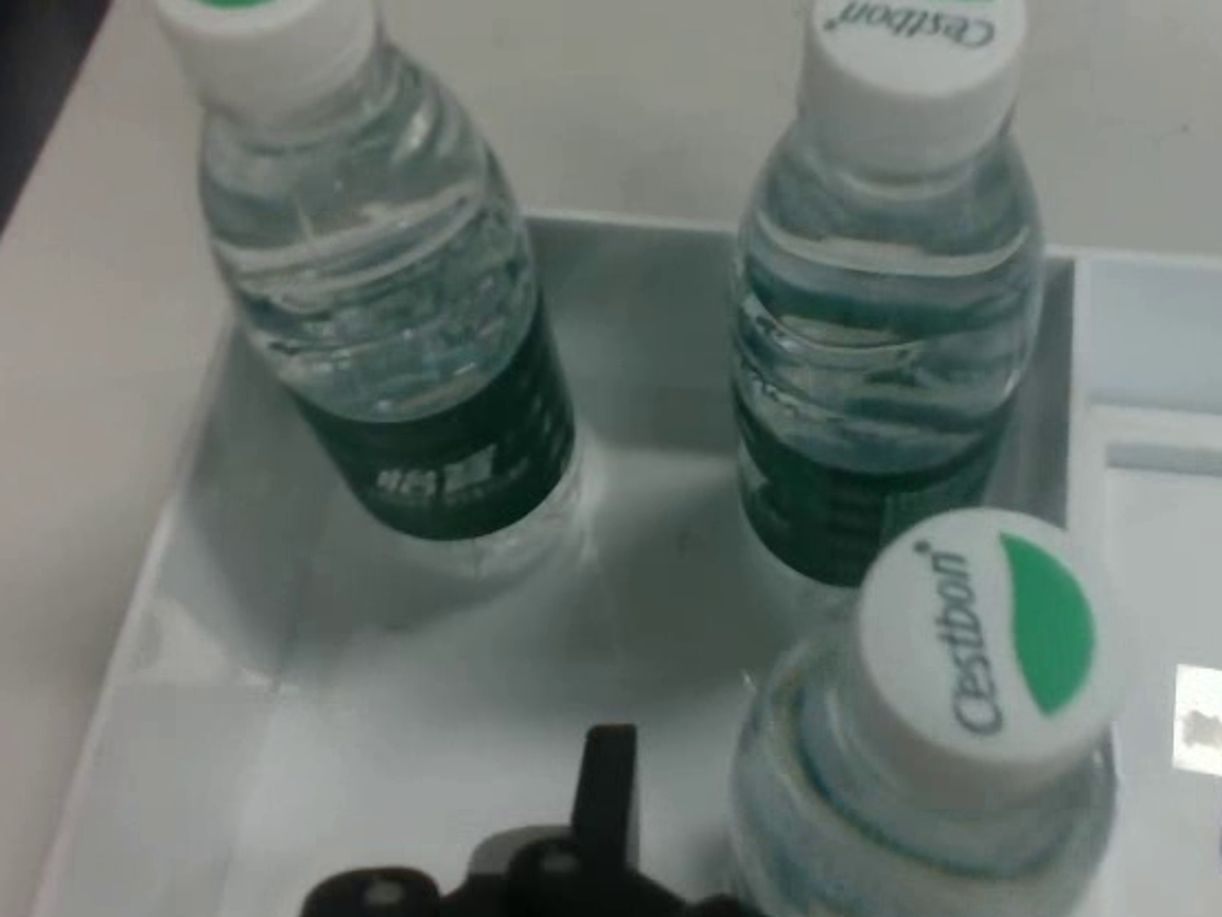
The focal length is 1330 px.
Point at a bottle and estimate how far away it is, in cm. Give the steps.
Position in the image: (368, 236)
Endpoints: (239, 310), (526, 236)
Apparent span = sqrt((526 - 239)^2 + (310 - 236)^2) = 296 px
Physical span: about 5.8 cm
Depth = focal length * physical span / apparent span = 1330 * 5.8 / 296 = 26.1 cm
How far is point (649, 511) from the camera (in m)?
0.372
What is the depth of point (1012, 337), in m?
0.243
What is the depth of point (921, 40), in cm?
19.0
